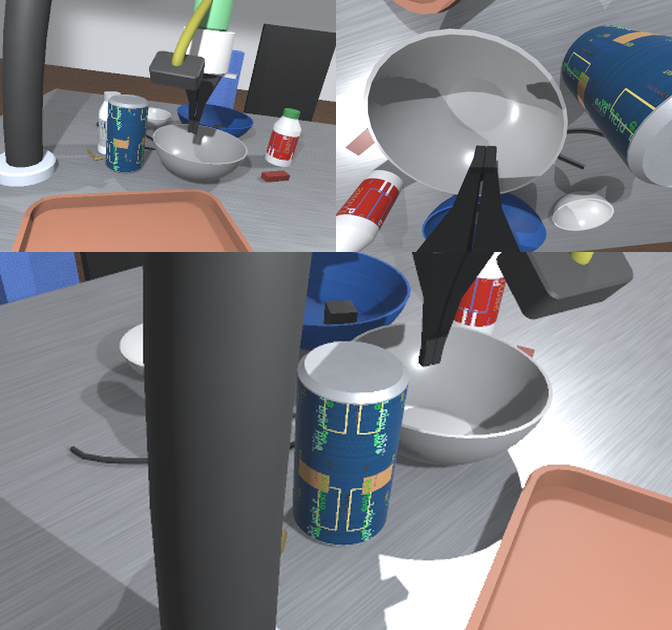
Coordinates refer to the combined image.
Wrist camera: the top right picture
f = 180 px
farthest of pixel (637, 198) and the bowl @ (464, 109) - Pixel (637, 198).
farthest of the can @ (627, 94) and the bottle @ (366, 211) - The bottle.
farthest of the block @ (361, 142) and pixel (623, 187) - Pixel (623, 187).
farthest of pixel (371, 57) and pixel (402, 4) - Pixel (371, 57).
